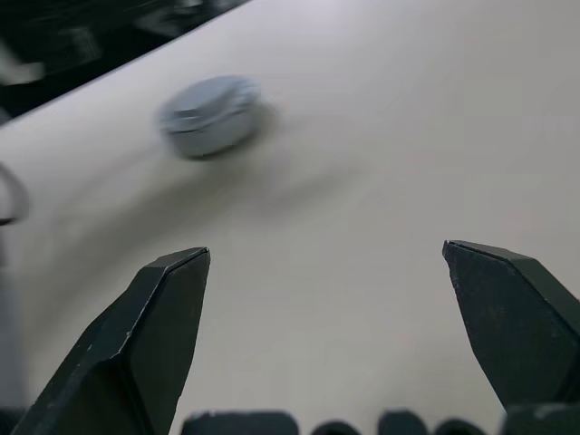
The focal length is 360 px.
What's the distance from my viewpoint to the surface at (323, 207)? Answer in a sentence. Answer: It's about 227 millimetres away.
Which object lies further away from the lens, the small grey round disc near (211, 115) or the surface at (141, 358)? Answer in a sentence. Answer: The small grey round disc near (211, 115) is further away.
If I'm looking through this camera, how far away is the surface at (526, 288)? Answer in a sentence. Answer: That's 69 millimetres.
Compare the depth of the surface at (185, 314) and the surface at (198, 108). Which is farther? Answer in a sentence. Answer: The surface at (198, 108) is more distant.
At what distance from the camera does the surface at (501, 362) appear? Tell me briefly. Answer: About 79 millimetres from the camera.
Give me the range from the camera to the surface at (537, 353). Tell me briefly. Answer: Around 68 millimetres.
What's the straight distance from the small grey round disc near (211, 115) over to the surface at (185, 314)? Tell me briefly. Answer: Somewhere around 245 millimetres.
